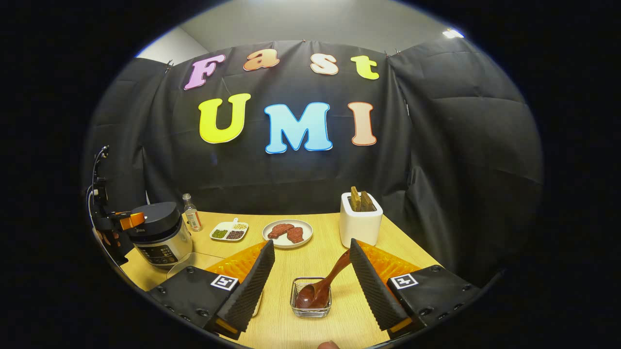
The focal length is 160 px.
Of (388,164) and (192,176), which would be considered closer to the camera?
(192,176)

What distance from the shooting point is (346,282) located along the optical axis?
0.311m

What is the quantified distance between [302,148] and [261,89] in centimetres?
48.2

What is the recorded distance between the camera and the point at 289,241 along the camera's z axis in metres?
0.534

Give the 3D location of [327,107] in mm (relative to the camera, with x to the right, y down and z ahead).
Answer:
(87, -459, 812)

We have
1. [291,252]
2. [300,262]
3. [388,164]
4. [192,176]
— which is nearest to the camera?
[300,262]

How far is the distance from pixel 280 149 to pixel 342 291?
2.537 ft

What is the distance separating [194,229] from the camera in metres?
0.520

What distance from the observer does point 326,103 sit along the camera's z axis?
807 millimetres

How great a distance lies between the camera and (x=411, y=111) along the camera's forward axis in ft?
2.526

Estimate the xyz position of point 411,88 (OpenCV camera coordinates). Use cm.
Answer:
(66.1, -67.1, 70.1)

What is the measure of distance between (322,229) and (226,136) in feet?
2.418

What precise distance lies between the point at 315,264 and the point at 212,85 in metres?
1.217

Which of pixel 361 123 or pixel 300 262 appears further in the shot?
pixel 361 123

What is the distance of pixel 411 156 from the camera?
0.848m

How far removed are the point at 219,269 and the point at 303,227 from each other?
581 mm

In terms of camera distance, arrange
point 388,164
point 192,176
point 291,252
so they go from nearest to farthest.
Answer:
point 291,252 < point 192,176 < point 388,164

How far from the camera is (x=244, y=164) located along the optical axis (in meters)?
0.796

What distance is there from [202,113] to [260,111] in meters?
0.384

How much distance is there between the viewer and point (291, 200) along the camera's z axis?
0.874m

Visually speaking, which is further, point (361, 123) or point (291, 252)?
point (361, 123)

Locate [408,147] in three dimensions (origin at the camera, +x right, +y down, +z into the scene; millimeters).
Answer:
(621, -219, 843)

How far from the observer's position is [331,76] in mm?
788
